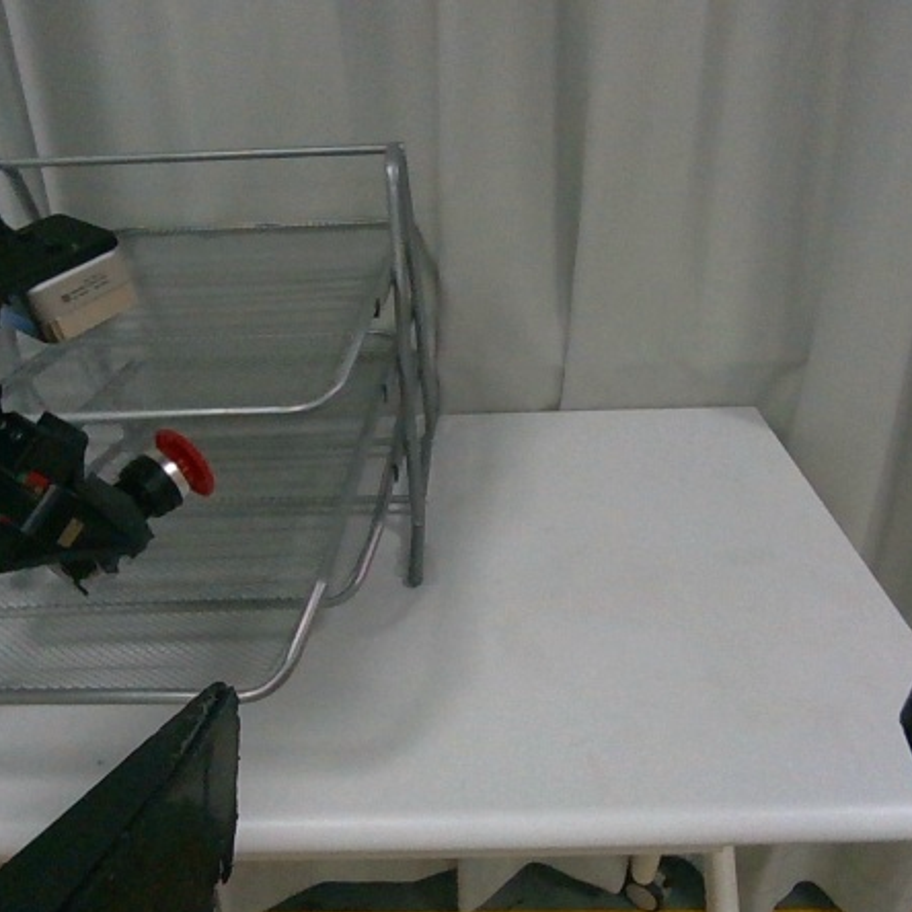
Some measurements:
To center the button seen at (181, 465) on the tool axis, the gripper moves 16 cm to the left and 12 cm down.
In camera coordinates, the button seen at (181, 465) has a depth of 41 cm.
